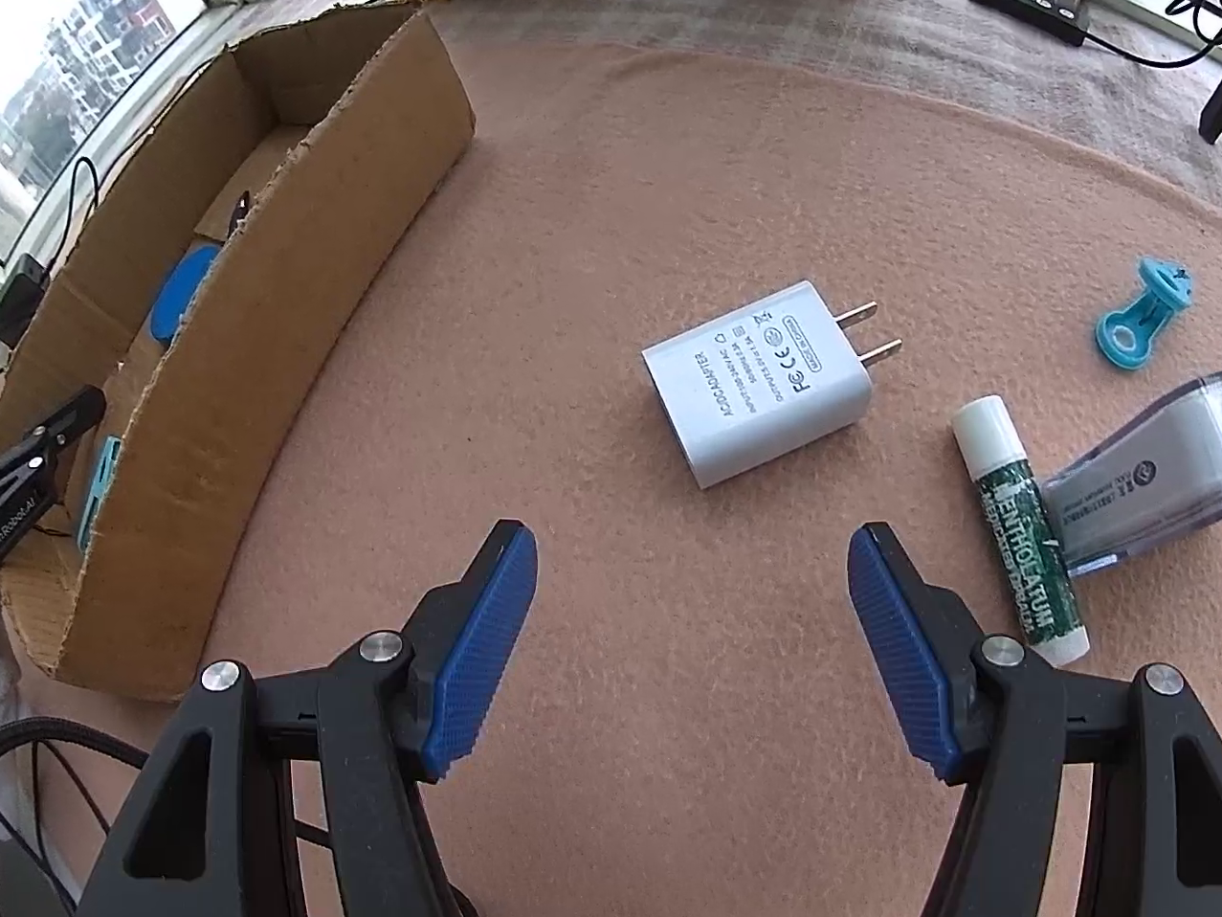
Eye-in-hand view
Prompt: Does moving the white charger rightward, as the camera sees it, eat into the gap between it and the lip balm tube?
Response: yes

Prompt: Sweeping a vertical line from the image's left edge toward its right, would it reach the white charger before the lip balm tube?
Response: yes

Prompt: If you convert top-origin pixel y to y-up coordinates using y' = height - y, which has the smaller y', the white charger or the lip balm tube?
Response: the lip balm tube

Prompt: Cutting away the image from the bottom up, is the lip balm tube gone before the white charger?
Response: yes

